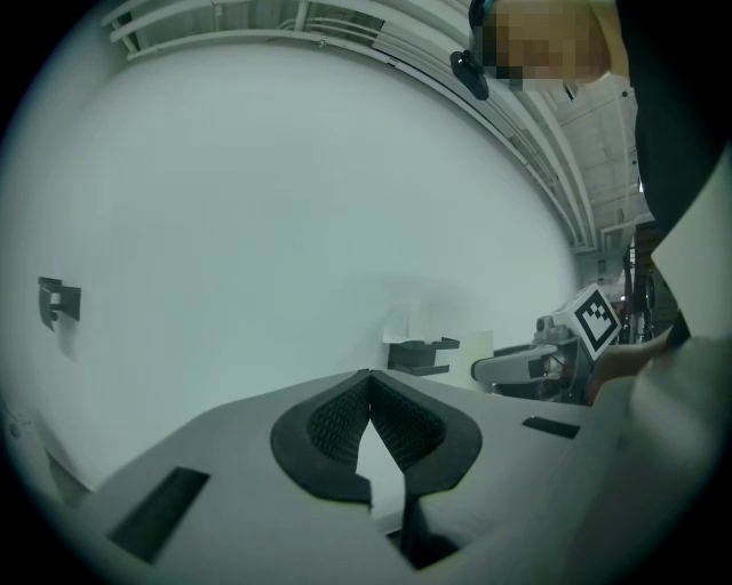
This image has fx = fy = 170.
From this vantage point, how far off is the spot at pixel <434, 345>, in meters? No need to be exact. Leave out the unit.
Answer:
0.40
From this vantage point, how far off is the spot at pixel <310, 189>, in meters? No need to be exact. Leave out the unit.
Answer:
0.41
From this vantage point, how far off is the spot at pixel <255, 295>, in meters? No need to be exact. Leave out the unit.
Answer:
0.35
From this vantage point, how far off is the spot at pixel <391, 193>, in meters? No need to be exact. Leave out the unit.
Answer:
0.50
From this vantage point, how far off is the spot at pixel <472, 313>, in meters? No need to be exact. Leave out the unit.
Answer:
0.58
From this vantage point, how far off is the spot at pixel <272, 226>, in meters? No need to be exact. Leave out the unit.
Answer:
0.37
